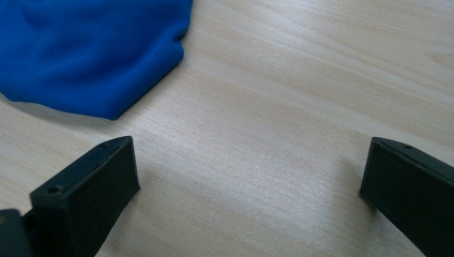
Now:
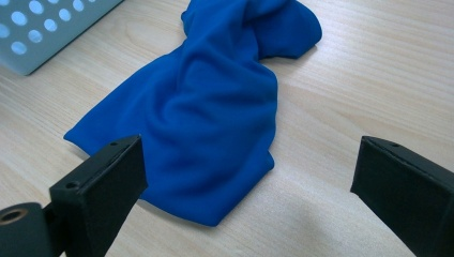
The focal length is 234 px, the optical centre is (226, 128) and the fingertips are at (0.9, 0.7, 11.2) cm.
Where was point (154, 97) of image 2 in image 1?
out of view
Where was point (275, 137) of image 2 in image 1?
[189, 31]
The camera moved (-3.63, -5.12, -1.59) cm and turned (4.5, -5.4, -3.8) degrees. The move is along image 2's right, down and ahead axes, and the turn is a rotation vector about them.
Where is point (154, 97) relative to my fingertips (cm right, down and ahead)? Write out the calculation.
In image 1: out of view, so can't triangulate
Depth by eye ≈ 14.7 cm
Right of the camera = (x − centre x) × depth ÷ focal length = (154 − 226) × 14.7 ÷ 234 = -4.5 cm
Down from the camera = (y − centre y) × depth ÷ focal length = (97 − 128) × 14.7 ÷ 234 = -1.9 cm
Offset = (right, down, depth) − fingertips = (-4.5, -1.9, 14.7) − (0.9, 0.7, 11.2) = (-5.4, -2.6, 3.5) cm
Would closing now pinch that exact spot? no
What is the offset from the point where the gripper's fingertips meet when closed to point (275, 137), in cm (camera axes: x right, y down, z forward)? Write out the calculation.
In image 1: (189, 31)
Lens distortion: small
Without the rotation = (189, 31) rotated by (-4.5, 5.4, 3.8) degrees = (218, 51)
Shift in y = 51 − 137 = -86 px
Pixels from centre = 51 − 128 = -77 px
Depth = (focal length × move down − pixels from centre × move ahead) ÷ shift = (234 × (-5.12) − (-77) × (-1.59)) ÷ (-86) = (-1198.08 − 122.43) ÷ (-86) = -1320.51 ÷ (-86) = 15.4 cm
Right of the camera = (x − centre x) × depth ÷ focal length = (275 − 226) × 15.4 ÷ 234 = 3.2 cm
Down from the camera = (y − centre y) × depth ÷ focal length = (137 − 128) × 15.4 ÷ 234 = 0.6 cm
Offset = (right, down, depth) − fingertips = (3.2, 0.6, 15.4) − (0.9, 0.7, 11.2) = (2.3, -0.1, 4.2) cm
Would closing now pinch that exact spot? no
